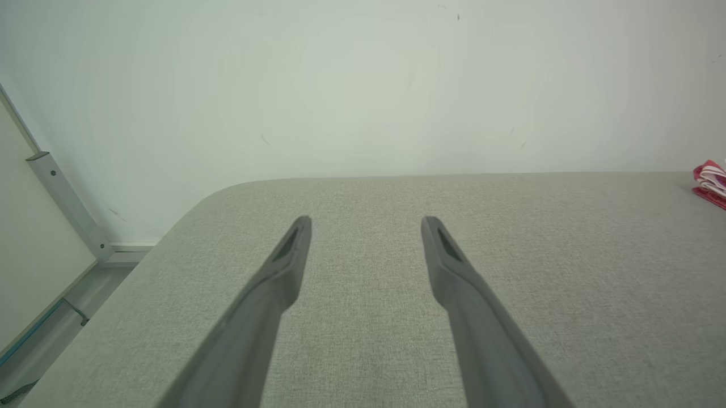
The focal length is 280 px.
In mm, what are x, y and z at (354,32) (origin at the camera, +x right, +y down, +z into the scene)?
(-14, -290, 483)

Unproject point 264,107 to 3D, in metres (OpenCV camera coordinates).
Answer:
(-0.194, -0.176, 0.547)

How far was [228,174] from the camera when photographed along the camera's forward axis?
62.0cm

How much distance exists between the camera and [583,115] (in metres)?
0.560

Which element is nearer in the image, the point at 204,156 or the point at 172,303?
the point at 172,303

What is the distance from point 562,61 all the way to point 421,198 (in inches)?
16.27

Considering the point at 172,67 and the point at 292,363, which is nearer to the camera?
the point at 292,363

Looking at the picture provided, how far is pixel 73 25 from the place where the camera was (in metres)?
0.464

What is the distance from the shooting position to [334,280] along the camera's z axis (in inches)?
10.25

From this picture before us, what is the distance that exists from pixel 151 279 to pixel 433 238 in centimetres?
33.0

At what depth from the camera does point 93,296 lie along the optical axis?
663mm

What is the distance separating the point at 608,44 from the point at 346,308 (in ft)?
2.169

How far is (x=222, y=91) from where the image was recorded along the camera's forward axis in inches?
20.88

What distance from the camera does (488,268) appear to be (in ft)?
0.857

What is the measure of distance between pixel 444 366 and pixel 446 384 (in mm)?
12

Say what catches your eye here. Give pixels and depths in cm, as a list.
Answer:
- pale skirting [134, 246]: 71.5 cm
- grey metal bar [68, 204]: 57.8 cm

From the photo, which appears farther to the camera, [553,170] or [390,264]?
[553,170]

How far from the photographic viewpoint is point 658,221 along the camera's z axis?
0.319 m
